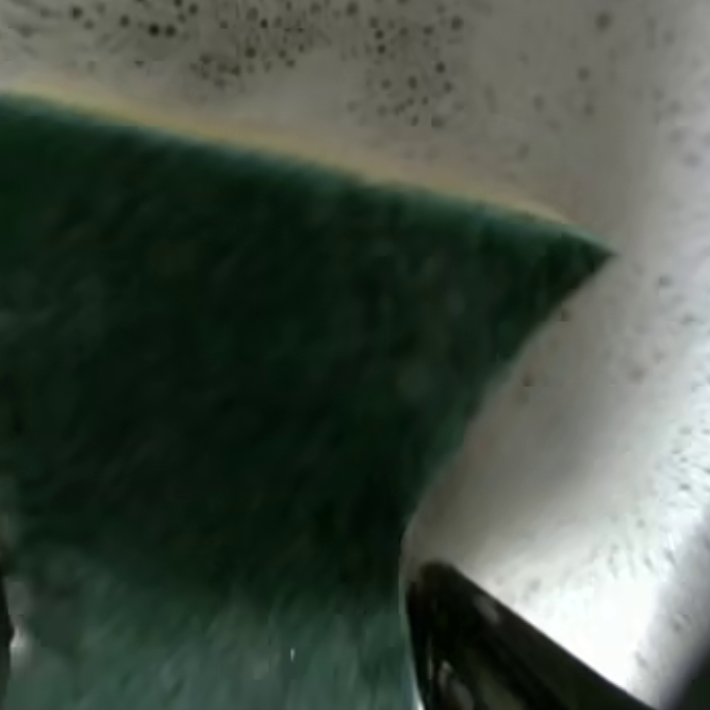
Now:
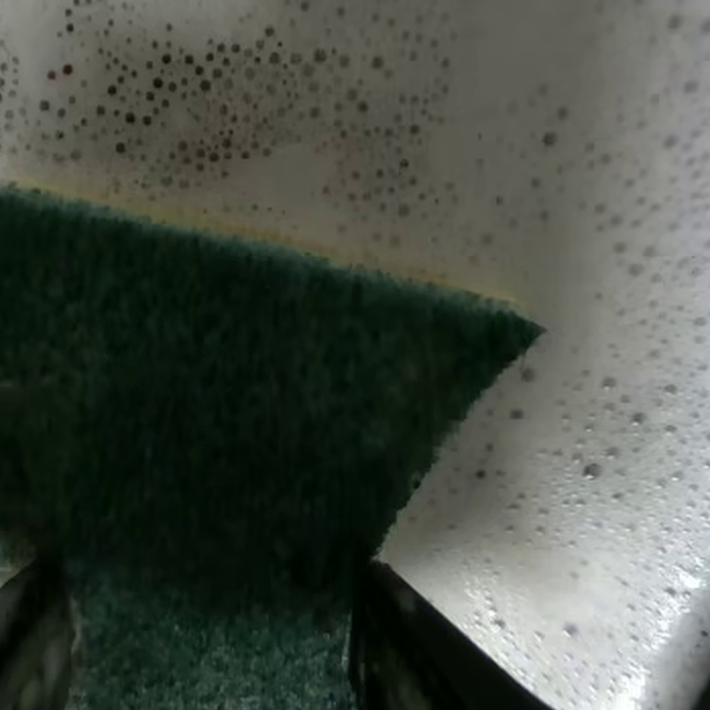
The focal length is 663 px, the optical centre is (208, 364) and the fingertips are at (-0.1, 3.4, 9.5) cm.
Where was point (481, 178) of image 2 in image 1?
[523, 77]
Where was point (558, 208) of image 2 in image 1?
[609, 100]
